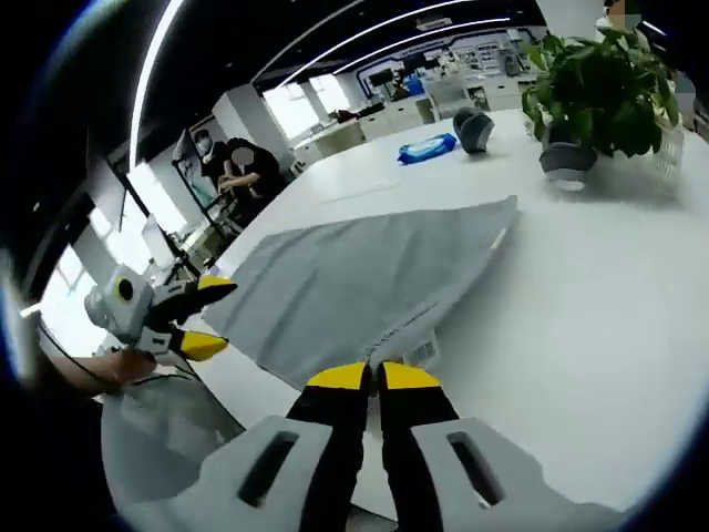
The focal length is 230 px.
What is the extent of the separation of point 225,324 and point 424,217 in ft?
1.555

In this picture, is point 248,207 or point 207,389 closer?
point 207,389

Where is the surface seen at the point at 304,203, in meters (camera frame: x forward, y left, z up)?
(0.778, 0.220, 0.191)

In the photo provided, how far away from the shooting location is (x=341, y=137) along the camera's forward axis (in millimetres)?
3332

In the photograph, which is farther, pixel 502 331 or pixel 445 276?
pixel 445 276

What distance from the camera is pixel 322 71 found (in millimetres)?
5227

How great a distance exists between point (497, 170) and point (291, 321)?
0.487 m

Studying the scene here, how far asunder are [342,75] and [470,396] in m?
7.967

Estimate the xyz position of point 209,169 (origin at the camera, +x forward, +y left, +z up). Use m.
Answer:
(2.125, 1.833, 1.039)

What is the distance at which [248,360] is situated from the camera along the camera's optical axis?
325 mm

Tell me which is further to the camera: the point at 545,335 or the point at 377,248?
the point at 377,248

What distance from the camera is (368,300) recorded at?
31.1 centimetres

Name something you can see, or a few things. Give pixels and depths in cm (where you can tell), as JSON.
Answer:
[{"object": "white table", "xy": [576, 288]}, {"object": "blue packet", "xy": [427, 150], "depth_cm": 59.4}, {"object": "grey towel", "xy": [355, 283], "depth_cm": 35.0}, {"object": "potted plant", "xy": [598, 83]}]

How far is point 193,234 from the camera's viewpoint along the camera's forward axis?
2.327 meters

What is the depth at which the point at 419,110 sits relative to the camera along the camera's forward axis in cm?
222.2

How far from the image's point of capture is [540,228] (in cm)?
25.8

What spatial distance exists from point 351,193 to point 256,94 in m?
4.927

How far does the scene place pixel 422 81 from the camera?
98.56 inches
